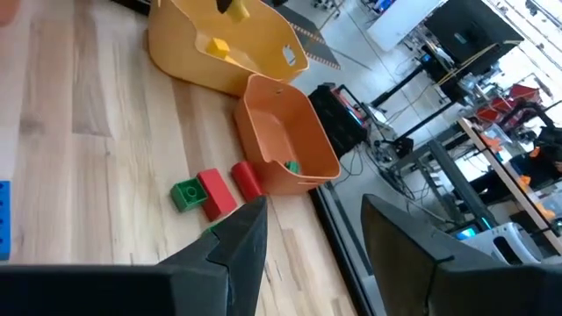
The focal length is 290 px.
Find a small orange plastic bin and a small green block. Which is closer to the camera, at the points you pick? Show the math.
Small orange plastic bin: pixel (284, 137), depth ≈ 57.0 cm
Small green block: pixel (188, 193), depth ≈ 34.6 cm
Compare the depths: 34.6 < 57.0
Closer to the camera: small green block
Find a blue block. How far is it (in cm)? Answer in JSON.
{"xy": [6, 191], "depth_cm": 24.1}
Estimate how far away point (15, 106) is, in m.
0.30
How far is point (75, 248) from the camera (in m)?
0.26
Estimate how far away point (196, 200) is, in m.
0.36
